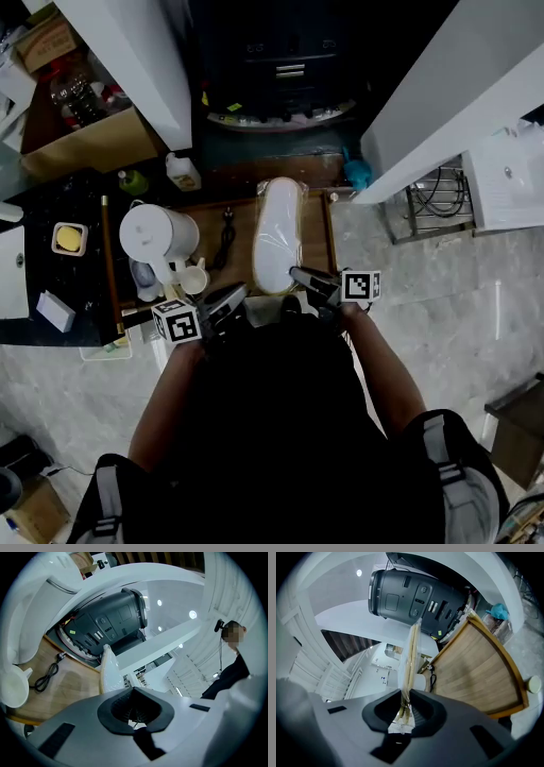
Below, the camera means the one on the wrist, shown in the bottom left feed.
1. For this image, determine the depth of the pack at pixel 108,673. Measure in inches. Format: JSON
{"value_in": 7.1}
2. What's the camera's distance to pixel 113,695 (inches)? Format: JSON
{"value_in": 3.0}
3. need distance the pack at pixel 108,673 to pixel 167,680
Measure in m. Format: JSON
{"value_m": 5.222}
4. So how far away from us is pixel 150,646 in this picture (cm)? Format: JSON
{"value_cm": 81.5}
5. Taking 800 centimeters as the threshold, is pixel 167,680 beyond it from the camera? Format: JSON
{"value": false}
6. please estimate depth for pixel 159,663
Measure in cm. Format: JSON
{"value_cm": 554.2}
